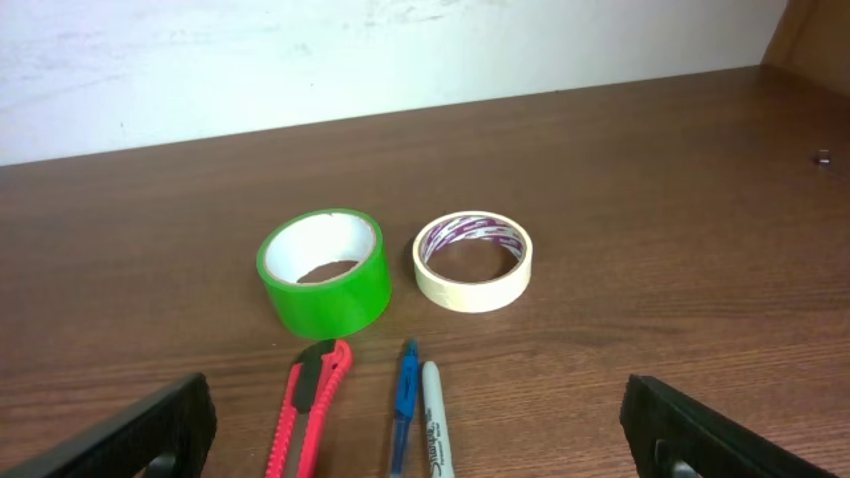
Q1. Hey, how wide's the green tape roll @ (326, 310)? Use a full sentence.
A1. The green tape roll @ (326, 310) measures 81 millimeters across.

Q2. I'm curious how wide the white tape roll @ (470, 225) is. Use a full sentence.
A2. To grasp the white tape roll @ (470, 225), the gripper must open about 85 millimeters.

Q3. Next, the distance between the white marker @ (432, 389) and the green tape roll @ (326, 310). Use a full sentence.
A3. The green tape roll @ (326, 310) lies at a distance from the white marker @ (432, 389) of about 87 millimeters.

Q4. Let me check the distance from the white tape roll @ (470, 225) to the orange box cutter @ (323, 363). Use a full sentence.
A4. As the crow flies, the white tape roll @ (470, 225) to the orange box cutter @ (323, 363) is 165 millimeters.

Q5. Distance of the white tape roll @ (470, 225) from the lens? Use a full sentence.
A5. The z-distance from the camera to the white tape roll @ (470, 225) is 365 millimeters.

